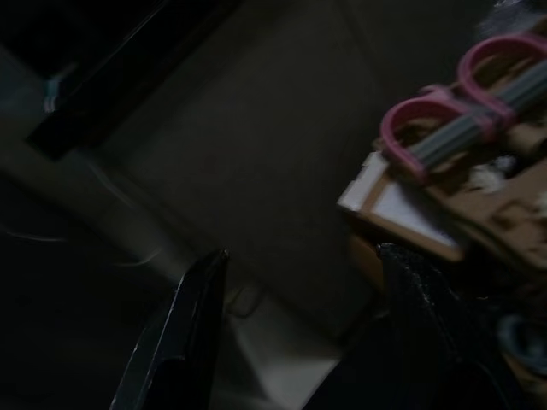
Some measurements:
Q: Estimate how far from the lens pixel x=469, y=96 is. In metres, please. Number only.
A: 0.338
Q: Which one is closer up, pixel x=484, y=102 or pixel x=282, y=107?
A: pixel x=484, y=102
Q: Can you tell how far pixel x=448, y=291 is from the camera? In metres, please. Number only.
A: 0.080
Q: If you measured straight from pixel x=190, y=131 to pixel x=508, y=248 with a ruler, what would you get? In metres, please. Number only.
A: 0.388
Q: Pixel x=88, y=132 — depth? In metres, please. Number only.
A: 0.427
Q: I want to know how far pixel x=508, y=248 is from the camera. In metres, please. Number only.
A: 0.264
